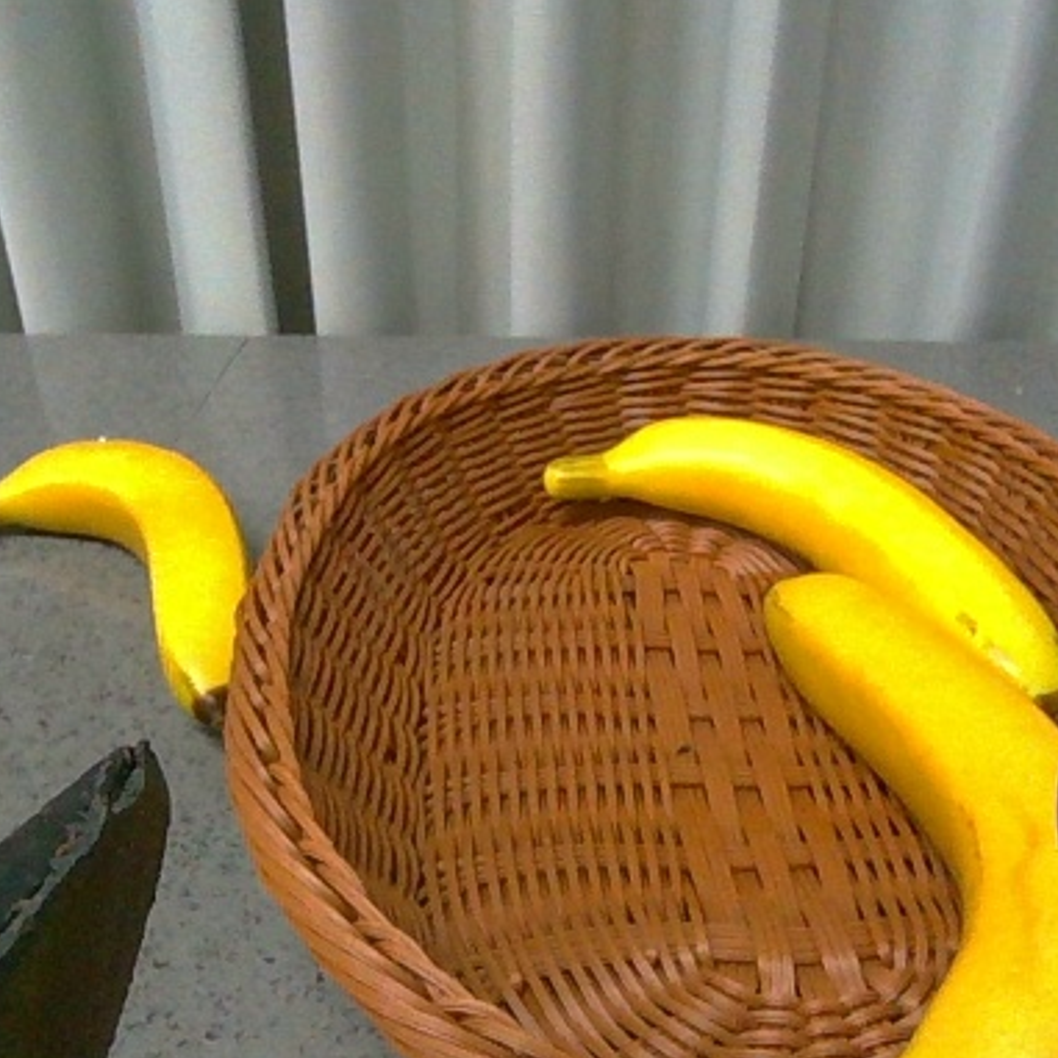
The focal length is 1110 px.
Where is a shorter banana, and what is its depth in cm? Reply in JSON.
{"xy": [134, 492], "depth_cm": 40.7}
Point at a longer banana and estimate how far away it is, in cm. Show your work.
Position in the image: (781, 484)
Opposite edges: (624, 440), (1047, 616)
Span in the image = sqrt((1047 - 624)**2 + (616 - 440)**2) = 458 px
True span ~ 15.7 cm
Distance from the camera = focal length * true span / span in the image = 1110 * 15.7 / 458 = 38.1 cm
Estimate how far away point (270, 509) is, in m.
0.46
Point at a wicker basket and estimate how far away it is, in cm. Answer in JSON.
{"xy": [548, 809], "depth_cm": 29.6}
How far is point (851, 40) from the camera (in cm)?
59.2
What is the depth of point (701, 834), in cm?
28.9
